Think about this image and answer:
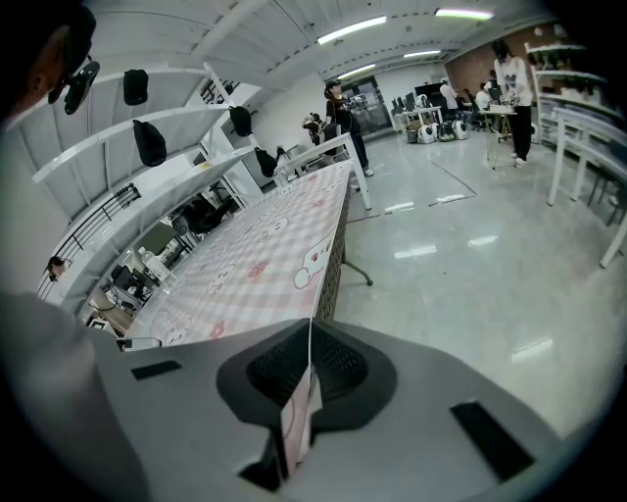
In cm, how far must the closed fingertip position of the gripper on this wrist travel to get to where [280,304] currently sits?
6.0

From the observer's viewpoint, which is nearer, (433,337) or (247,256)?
(247,256)

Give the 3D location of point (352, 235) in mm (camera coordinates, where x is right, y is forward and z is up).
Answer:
(310, 1182, 110)

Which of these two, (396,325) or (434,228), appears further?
(434,228)

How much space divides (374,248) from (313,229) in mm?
856

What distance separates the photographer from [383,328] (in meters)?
0.623

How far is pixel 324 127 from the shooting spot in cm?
152.3

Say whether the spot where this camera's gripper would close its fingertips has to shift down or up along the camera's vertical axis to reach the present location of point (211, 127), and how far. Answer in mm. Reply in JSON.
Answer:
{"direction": "up", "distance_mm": 1089}

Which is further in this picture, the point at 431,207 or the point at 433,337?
the point at 431,207

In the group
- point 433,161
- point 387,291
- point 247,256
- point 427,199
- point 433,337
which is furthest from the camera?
point 433,161

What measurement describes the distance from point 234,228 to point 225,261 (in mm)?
277

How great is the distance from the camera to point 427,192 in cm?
114.5

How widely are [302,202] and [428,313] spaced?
0.729 m

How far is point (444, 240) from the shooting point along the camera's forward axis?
759 mm

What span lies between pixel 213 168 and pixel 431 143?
3.535m

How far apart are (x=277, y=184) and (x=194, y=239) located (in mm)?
995

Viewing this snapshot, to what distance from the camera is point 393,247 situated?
3.012 feet

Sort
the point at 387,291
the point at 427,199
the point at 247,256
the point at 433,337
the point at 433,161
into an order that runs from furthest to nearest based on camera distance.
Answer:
the point at 433,161 > the point at 427,199 > the point at 387,291 > the point at 433,337 > the point at 247,256

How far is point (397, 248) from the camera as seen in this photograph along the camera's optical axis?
0.899m

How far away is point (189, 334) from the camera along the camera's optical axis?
0.197 metres

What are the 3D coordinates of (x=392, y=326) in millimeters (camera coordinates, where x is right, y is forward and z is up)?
(369, 608, -366)

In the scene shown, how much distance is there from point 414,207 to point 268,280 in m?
1.333

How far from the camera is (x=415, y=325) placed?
55.9 centimetres

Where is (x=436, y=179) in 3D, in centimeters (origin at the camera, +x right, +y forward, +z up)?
(129.4, 122.6, 73.4)

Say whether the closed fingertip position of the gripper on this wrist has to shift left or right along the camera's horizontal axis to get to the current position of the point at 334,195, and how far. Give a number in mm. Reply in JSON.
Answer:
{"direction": "right", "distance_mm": 54}

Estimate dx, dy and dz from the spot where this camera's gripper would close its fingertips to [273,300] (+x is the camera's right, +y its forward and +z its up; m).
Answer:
(-0.041, 0.062, -0.008)

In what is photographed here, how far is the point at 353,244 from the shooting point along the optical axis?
1.105m
